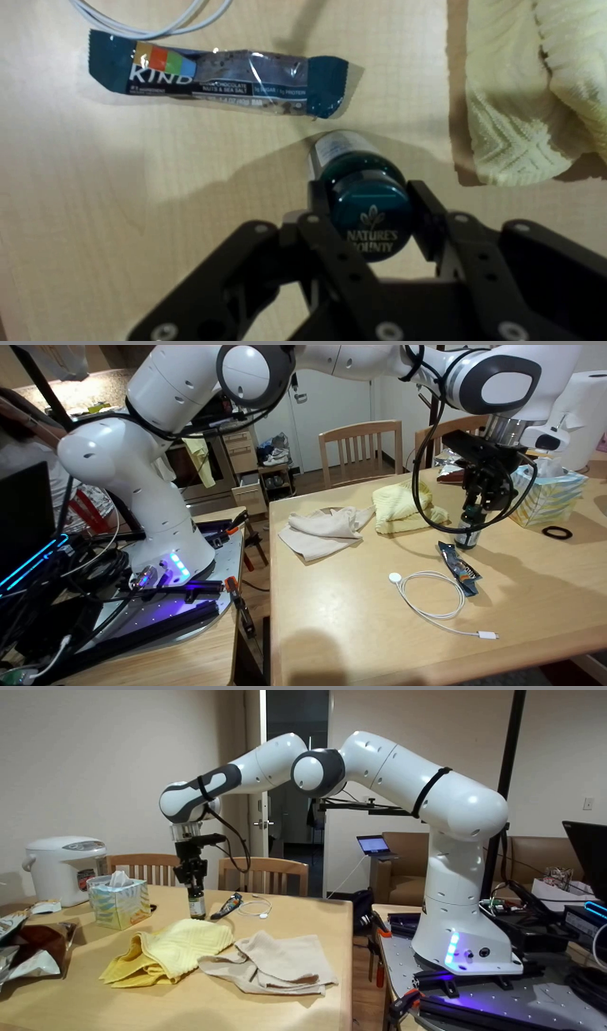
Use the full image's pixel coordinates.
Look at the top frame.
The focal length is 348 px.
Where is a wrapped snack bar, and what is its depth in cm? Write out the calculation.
Location: (218, 78)
Edges: (87, 60), (346, 90)
Span in pixels = √((346 - 87)² + (90 - 60)²) = 261 px
Actual span ≈ 15.5 cm
Distance from the camera = focal length · actual span / span in pixels = 348 · 15.5 / 261 = 20.7 cm
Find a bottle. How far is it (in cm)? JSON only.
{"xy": [363, 164], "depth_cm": 17.3}
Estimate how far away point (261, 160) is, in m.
0.260
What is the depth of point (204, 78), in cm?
22.2
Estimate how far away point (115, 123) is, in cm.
24.8
